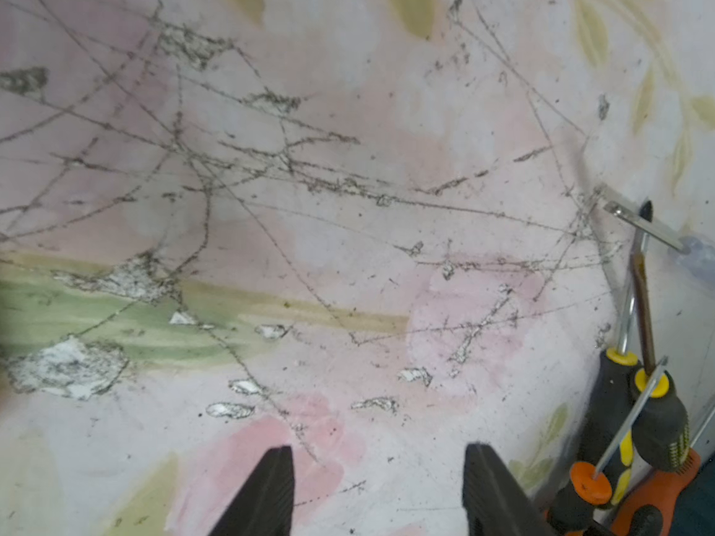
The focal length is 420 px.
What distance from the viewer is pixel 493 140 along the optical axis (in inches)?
5.94

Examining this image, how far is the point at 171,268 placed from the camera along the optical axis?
12.8 cm

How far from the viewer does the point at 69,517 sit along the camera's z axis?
0.474 feet

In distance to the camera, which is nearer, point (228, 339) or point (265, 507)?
point (265, 507)

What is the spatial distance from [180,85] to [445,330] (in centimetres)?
12.7

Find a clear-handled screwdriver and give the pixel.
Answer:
(712, 264)

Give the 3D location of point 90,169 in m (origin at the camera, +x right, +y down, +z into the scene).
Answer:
(-0.070, -0.024, 0.112)

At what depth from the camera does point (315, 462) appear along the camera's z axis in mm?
174

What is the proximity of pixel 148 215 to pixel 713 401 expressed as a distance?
36.6 centimetres

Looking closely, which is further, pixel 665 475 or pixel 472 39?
pixel 665 475

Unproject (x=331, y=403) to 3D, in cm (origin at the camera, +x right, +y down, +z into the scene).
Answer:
(-0.9, 4.9, 16.6)

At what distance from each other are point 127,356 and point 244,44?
0.305 feet

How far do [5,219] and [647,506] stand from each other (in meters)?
0.353

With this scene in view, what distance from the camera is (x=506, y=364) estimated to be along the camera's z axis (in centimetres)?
19.5

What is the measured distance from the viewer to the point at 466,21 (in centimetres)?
13.2

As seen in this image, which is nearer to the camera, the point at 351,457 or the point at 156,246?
the point at 156,246

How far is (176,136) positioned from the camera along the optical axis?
4.55 inches

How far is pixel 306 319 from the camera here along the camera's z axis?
5.89 inches
